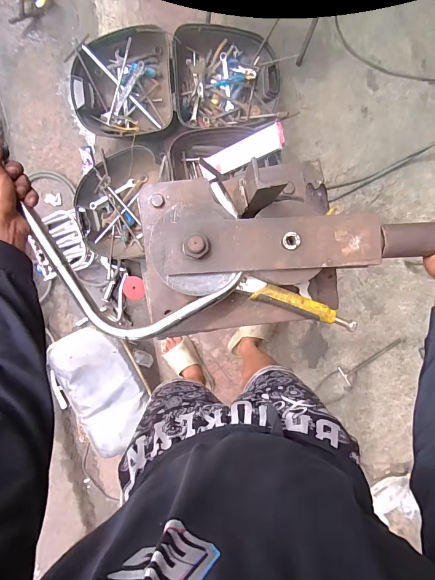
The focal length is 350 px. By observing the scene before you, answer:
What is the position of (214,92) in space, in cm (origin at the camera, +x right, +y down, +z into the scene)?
(-1.1, -75.9, 133.8)

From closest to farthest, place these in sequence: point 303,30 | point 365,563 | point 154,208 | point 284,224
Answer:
point 365,563
point 284,224
point 154,208
point 303,30

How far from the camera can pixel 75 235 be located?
141.4 cm

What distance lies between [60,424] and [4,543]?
4.689ft

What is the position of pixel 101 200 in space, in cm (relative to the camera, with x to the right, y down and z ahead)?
(-45.1, -34.8, 135.7)

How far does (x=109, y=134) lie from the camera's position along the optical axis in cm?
137.0

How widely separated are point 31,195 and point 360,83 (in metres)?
1.444

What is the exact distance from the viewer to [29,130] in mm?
1506

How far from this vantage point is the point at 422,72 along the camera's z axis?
1.438 m

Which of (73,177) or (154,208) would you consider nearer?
(154,208)

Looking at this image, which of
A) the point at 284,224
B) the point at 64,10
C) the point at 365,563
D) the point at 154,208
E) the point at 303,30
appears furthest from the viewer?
the point at 64,10

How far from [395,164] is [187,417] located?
1.345m

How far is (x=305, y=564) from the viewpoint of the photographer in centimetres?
21.0

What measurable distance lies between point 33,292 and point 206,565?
0.358m

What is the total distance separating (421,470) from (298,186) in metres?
0.399

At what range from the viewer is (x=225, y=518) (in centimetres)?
25.2

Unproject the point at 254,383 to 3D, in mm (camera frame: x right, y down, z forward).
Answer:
(86, 217, 810)

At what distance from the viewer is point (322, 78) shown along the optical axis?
139.7 cm

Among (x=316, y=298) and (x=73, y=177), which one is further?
(x=73, y=177)

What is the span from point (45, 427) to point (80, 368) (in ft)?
3.135

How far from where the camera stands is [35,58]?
4.894ft

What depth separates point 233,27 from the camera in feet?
4.252

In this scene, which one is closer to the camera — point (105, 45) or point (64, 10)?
point (105, 45)
